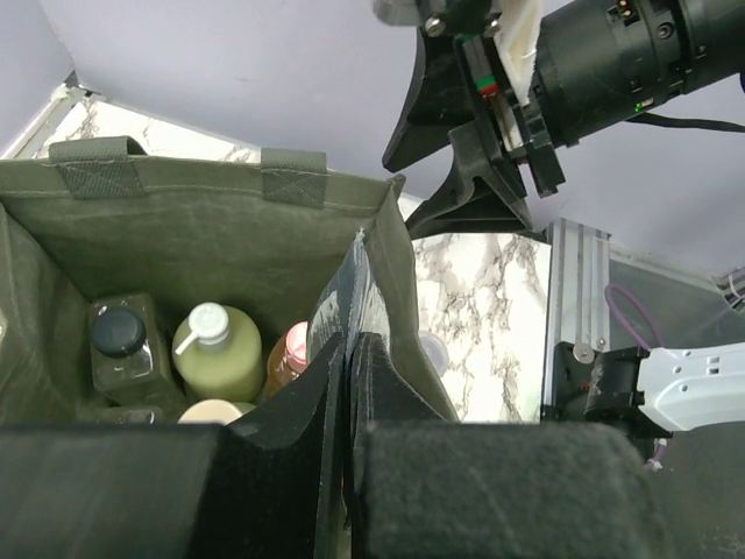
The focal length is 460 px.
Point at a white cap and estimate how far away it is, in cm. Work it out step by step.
Location: (207, 319)
Opposite edges: (194, 308), (204, 345)
Size in pixels = √((204 - 194)² + (345 - 308)²) = 38 px
Actual size ≈ 3.0 cm
Distance = focal length × actual size / size in pixels = 460 × 3.0 / 38 = 36.3 cm
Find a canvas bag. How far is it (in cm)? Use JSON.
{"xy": [105, 220], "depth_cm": 29.2}
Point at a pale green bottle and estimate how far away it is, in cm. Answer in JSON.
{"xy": [218, 360], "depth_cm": 38.4}
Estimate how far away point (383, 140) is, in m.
0.641
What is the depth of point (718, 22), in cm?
16.7
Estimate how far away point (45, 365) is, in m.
0.275
